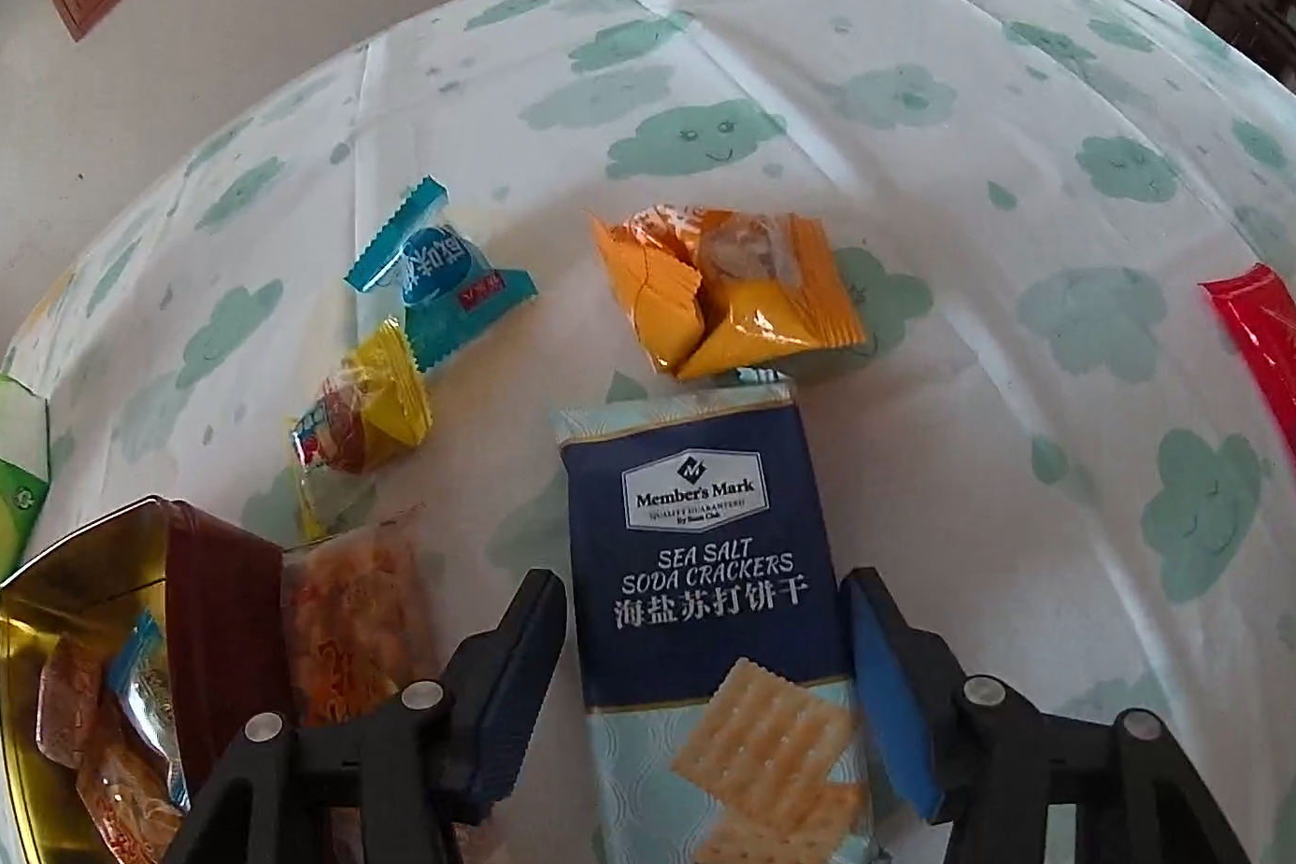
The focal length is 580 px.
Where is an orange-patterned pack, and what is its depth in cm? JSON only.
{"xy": [718, 290], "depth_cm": 12.3}
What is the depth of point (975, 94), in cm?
20.2
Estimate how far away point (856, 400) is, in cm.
14.5
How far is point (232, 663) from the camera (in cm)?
9.3
